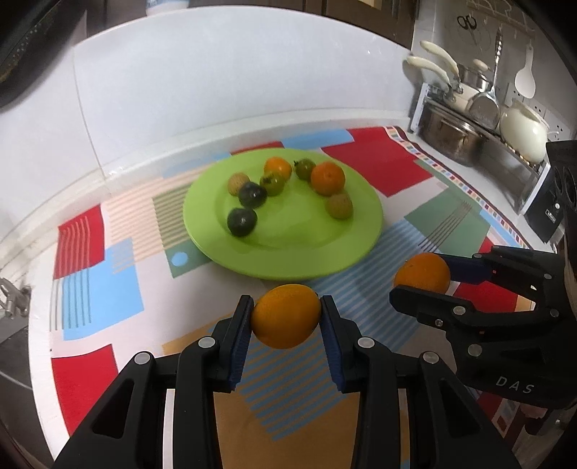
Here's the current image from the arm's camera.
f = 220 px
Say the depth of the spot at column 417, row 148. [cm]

42.7cm

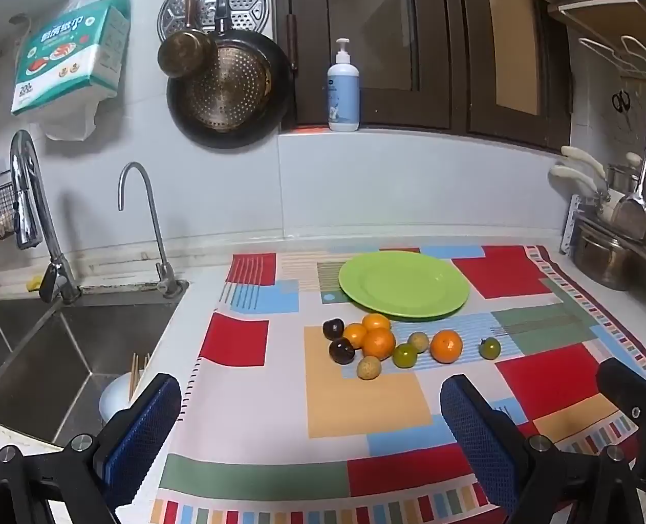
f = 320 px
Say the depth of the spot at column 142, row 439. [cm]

6.9cm

